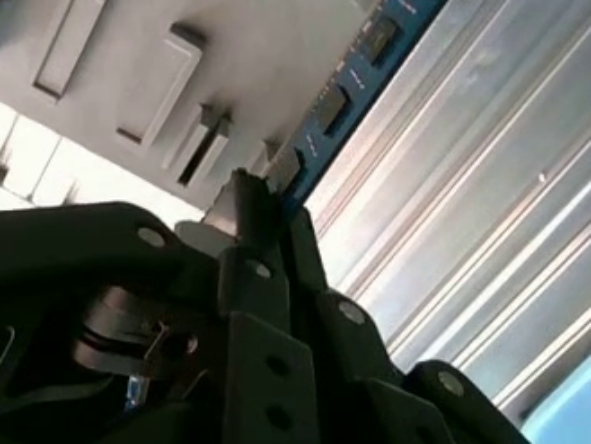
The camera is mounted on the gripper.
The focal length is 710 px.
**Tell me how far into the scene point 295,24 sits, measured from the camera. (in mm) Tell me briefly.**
Around 327 mm.

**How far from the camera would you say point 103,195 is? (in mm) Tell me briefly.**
367 mm or so.

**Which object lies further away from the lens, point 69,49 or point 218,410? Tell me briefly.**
That's point 69,49.

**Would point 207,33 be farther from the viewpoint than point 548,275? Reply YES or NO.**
NO

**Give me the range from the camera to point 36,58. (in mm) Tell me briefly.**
Estimated at 315 mm.

